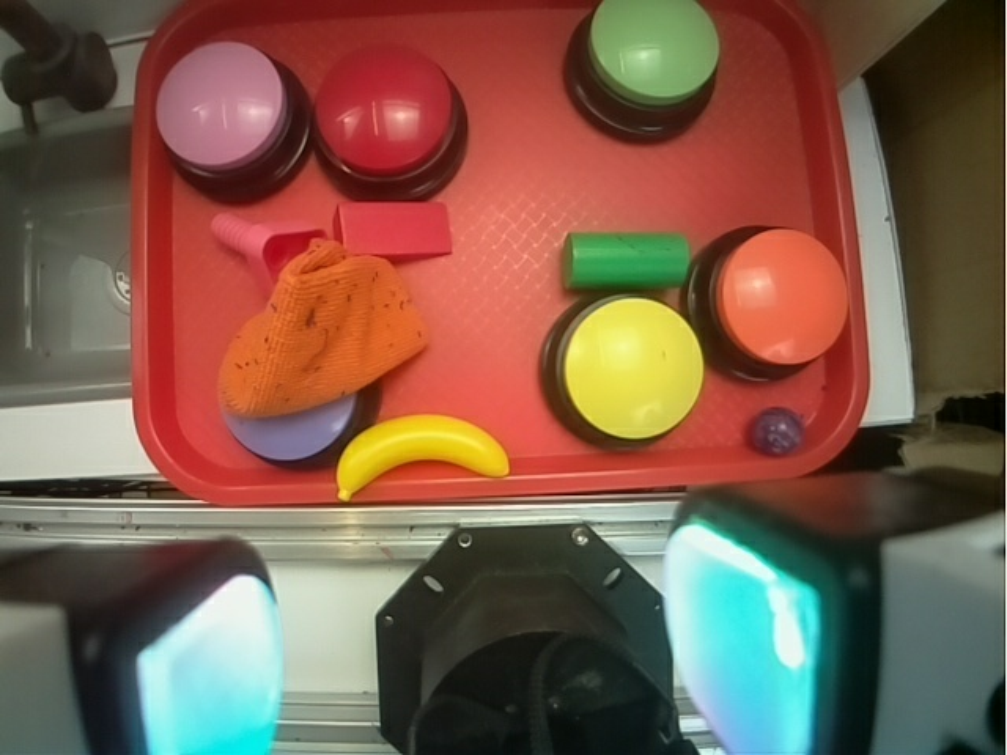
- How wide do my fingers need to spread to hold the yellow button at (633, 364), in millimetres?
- About 72 mm
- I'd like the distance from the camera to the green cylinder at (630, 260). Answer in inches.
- About 10.3 in
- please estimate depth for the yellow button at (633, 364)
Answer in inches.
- About 9.9 in
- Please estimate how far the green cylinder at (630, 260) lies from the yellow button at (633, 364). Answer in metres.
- About 0.054 m
